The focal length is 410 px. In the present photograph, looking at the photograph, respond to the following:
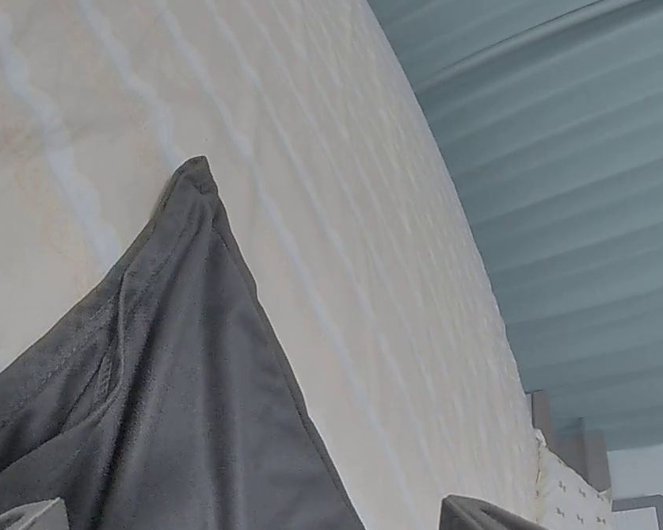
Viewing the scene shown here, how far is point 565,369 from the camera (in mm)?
1552

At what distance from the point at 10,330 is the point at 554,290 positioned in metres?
1.60

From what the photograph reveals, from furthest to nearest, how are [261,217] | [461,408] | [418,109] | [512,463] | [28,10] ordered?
[418,109] > [512,463] > [461,408] > [261,217] > [28,10]

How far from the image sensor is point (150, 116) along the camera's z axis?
0.762 ft

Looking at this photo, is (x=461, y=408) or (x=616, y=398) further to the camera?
(x=616, y=398)

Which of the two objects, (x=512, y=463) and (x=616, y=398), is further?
(x=616, y=398)

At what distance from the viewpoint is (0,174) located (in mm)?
141

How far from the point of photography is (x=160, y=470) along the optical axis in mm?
163

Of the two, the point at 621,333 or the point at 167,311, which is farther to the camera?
the point at 621,333

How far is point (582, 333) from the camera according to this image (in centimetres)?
144.4

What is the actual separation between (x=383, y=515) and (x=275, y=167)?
1.046ft

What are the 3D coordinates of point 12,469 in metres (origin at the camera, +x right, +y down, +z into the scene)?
(-0.113, 0.074, 0.109)

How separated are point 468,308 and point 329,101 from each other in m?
0.51

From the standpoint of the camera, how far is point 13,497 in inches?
4.09

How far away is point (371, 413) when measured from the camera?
359 millimetres

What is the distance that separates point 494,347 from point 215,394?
2.994ft

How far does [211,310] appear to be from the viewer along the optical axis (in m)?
0.22

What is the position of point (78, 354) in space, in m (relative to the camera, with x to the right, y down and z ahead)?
(-0.105, 0.037, 0.149)

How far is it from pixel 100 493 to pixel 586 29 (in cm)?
155.1

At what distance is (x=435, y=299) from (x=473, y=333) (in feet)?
0.77

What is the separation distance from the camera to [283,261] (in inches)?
12.18

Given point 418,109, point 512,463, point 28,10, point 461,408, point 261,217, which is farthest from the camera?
point 418,109

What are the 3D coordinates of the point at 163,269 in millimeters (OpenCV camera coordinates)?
(-86, 2, 201)
